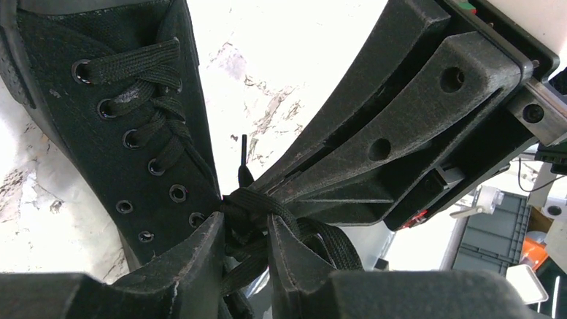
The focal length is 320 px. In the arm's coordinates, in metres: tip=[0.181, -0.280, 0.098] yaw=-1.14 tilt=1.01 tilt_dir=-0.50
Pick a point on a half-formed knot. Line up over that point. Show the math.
Half-formed knot: at (247, 199)
Spot straight below the gripper: (245, 218)
Gap right in the image: about 0.003 m
Gap up in the image: about 0.009 m
Image right, in the arm's axes = (cos(yaw), sin(yaw)) = (cos(-1.14), sin(-1.14)) = (0.418, -0.909)
Image up, in the arm's axes = (-sin(yaw), cos(yaw)) = (0.909, 0.418)
Move = gap right * image right + gap up * image up = 0.003 * (0.418, -0.909) + 0.009 * (0.909, 0.418) = (0.009, 0.001) m
New position = tip + move = (0.181, -0.280) + (0.009, 0.001) = (0.190, -0.279) m
Length of the move = sqrt(0.009^2 + 0.001^2) = 0.009 m
Lined up before moving (within 0.02 m)? 0.009 < 0.02, so yes
